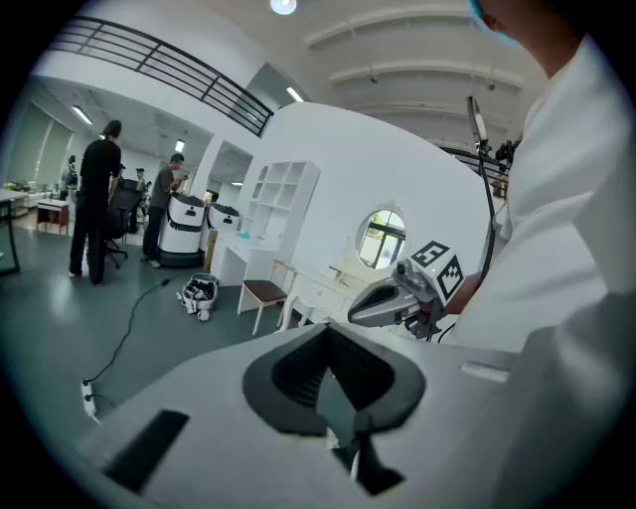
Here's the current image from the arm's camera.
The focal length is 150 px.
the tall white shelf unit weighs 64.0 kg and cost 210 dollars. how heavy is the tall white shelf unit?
it weighs 64.0 kg.
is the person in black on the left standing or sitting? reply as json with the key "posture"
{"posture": "standing"}
Could you estimate how far the vanity at (324, 287) is from the camera (m)? Return JSON.
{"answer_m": 1.05}
How much distance separates the camera from pixel (332, 140) (m)? Return JSON.
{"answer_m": 1.60}
Pixel (358, 240) — depth (m)? Return JSON.
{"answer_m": 1.40}
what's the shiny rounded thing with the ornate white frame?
it's a mirror.
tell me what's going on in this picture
it's a fisheye view of a bright indoor space with white walls, a greenish grey floor and a black railing up above. two people in dark clothes stand on the left near some white and black machines, and someone in a white top is close by on the right. there's white furniture in the middle, and black gripper fingers in the foreground.
